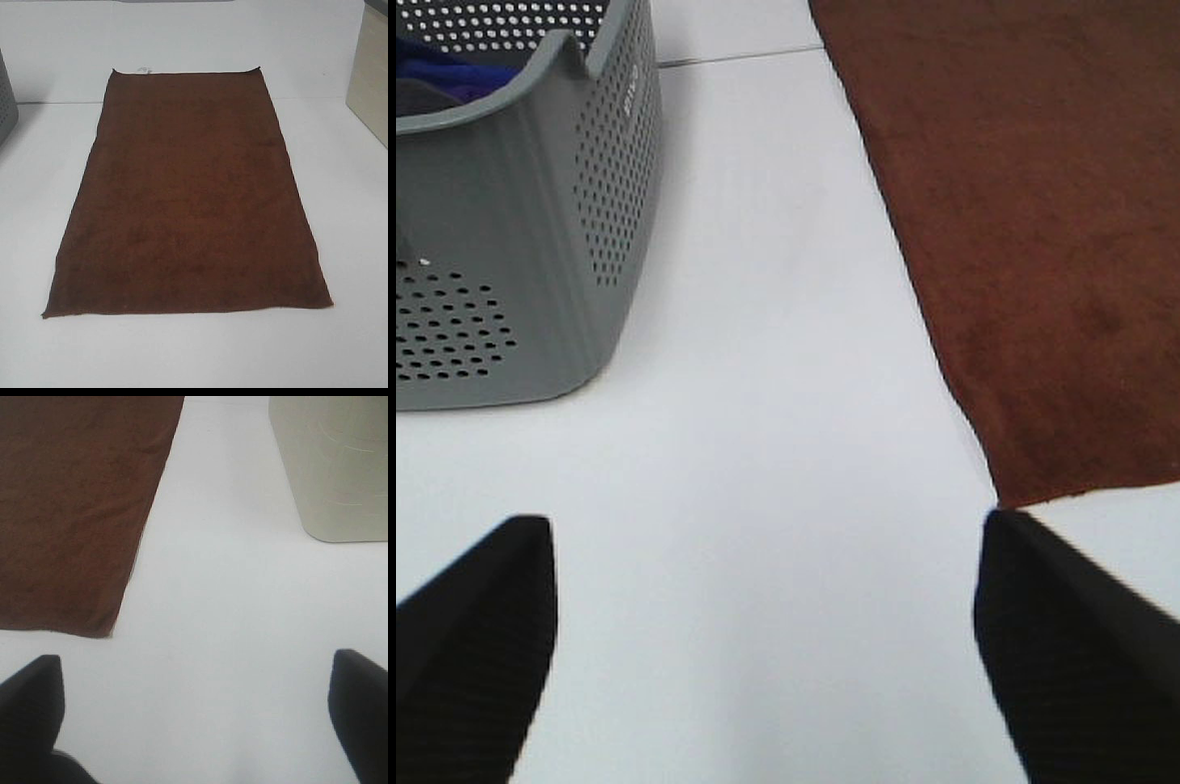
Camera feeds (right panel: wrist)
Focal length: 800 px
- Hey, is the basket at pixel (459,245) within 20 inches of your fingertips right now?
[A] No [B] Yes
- [B] Yes
